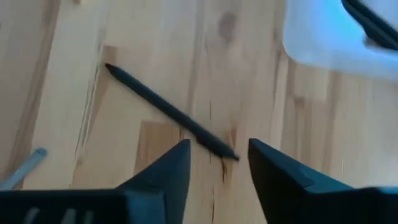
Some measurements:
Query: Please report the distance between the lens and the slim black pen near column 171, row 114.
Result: roughly 182 millimeters
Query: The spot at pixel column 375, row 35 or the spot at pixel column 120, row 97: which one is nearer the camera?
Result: the spot at pixel column 120, row 97
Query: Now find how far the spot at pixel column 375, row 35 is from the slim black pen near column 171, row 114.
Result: roughly 223 millimeters
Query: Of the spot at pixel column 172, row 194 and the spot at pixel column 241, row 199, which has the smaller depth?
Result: the spot at pixel column 172, row 194
